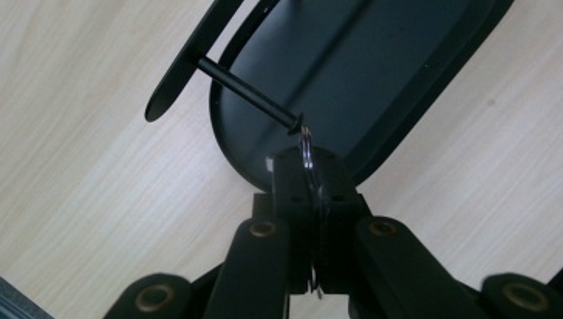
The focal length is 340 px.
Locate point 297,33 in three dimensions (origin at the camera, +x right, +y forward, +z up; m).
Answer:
(0.013, 0.279, 0.106)

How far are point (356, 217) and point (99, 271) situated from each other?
303 millimetres

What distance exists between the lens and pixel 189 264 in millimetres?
304

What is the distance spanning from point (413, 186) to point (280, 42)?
6.68 inches

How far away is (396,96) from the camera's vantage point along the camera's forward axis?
28.8cm

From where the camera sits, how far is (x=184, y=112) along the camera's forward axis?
0.29 meters

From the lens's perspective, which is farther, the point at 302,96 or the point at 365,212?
the point at 302,96

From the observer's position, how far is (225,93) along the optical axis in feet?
0.94

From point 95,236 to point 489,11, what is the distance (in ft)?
1.29

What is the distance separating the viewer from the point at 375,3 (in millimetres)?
277

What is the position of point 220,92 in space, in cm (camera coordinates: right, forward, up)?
(-5.2, 28.4, 5.7)

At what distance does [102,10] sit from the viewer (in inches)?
10.84

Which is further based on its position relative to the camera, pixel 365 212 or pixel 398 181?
pixel 398 181

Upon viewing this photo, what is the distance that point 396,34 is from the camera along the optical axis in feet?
0.92

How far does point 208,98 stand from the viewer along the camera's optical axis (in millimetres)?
285

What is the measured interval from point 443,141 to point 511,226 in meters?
0.10

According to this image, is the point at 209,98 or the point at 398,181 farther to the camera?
the point at 398,181
